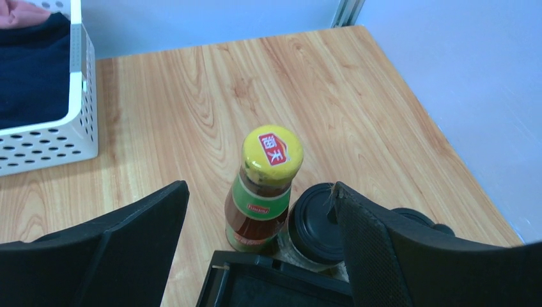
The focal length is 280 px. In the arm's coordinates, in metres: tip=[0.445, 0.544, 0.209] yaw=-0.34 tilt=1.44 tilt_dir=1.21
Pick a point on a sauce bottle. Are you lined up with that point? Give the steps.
Sauce bottle: at (256, 204)
Where the gripper would land if lowered vertically: (257, 187)
Error right in the image ≈ 0.003 m
Error up in the image ≈ 0.001 m
Image right, in the arm's axes = (cos(yaw), sin(yaw)) = (cos(-0.34), sin(-0.34)) = (0.943, -0.333)
Image up, in the arm's axes = (-sin(yaw), cos(yaw)) = (0.333, 0.943)
Move = error right × image right + error up × image up = 0.003 × (0.943, -0.333) + 0.001 × (0.333, 0.943) = (0.003, 0.000) m
New position = tip + move = (0.445, 0.544) + (0.003, 0.000) = (0.448, 0.544) m
Length of the move = √(0.003² + 0.000²) = 0.003 m
Lined up (within 0.02 m)? 0.003 < 0.02, so yes
